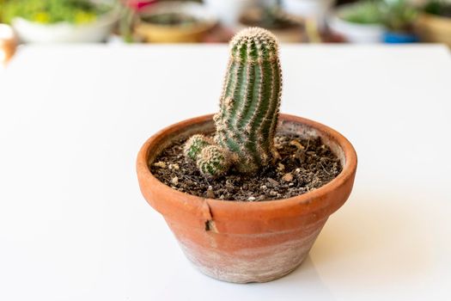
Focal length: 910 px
Can I get the width of the terracotta pot at [246, 223]?
(a) 8.1 cm (b) 5.4 cm (c) 12.2 cm (d) 18.4 cm
Answer: (c)
Estimate the distance between the camera and the clay pot rim.
(a) 55.6 cm (b) 32.7 cm
Answer: (a)
Work out how far the clay pot rim at [248, 205] is from the terracotta pot at [246, 223].
Answer: 1.1 cm
Roughly how long would you say the clay pot rim is?
(a) 23.6 cm (b) 14.1 cm
Answer: (b)
